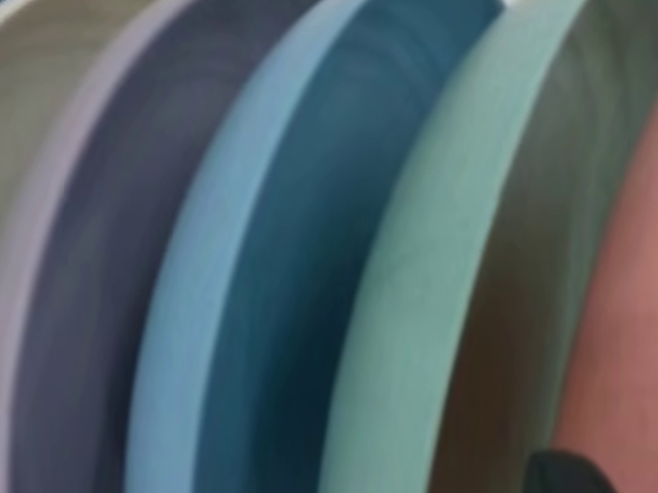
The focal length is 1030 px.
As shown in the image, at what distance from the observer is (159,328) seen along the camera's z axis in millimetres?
174

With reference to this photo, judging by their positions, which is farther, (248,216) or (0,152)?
(0,152)

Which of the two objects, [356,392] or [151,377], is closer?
[356,392]

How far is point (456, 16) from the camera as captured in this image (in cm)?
24.8

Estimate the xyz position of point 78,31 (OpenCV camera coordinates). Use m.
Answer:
(-0.059, -0.050, 0.243)

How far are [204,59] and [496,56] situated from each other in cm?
7.9

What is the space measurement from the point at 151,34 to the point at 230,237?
0.189 ft

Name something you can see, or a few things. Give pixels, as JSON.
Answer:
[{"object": "teal-green plate", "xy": [481, 297]}]

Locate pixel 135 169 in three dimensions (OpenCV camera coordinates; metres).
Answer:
(-0.039, -0.016, 0.209)

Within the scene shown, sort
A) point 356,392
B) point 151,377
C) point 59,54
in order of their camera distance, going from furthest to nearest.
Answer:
point 59,54, point 151,377, point 356,392

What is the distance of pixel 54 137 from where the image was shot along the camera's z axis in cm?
19.6

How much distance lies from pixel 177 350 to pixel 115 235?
4.6 centimetres

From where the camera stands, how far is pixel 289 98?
181mm

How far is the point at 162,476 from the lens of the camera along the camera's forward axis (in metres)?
0.17

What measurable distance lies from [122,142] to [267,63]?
3.3 centimetres

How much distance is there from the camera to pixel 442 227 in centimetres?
14.9

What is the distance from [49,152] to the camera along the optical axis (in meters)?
0.19

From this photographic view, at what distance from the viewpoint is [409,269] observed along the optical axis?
0.493ft
